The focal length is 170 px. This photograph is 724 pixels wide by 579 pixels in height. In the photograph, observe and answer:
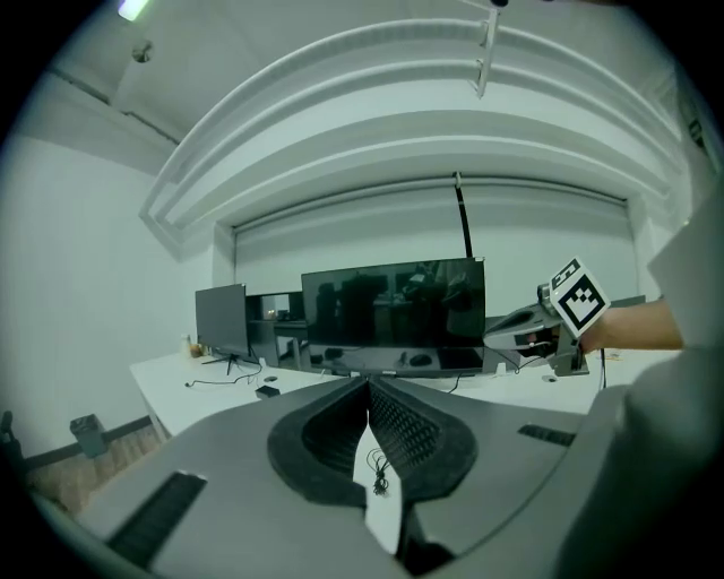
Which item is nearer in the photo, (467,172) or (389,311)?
(389,311)

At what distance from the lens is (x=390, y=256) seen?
0.963 m

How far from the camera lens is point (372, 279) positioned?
0.554 meters

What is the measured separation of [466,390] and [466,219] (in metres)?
0.866

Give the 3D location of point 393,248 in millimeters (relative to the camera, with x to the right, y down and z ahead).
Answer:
(165, -244, 960)

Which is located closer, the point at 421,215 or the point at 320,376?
the point at 320,376

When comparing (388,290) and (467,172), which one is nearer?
(388,290)

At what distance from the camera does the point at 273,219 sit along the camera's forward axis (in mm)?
1188

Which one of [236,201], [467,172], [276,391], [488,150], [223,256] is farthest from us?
[223,256]

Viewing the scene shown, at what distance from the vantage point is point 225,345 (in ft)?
2.625

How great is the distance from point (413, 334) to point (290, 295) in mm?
936

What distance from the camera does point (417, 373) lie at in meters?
0.527

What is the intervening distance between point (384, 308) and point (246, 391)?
2.271ft

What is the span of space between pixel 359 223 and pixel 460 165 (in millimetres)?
684

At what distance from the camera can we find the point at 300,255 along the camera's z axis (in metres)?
1.124

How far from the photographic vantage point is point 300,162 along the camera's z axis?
91.3 centimetres

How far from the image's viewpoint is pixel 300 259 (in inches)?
44.20

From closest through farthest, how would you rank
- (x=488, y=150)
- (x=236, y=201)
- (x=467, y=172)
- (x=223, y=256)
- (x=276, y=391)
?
(x=276, y=391) < (x=488, y=150) < (x=467, y=172) < (x=236, y=201) < (x=223, y=256)

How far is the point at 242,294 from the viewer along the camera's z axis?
2.462ft

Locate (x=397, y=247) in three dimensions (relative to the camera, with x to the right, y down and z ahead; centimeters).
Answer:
(19.1, -25.0, 95.3)

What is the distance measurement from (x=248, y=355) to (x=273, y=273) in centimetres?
64.9

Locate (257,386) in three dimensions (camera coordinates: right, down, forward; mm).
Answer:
(-490, 440, 650)

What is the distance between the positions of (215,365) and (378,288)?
3.655 ft
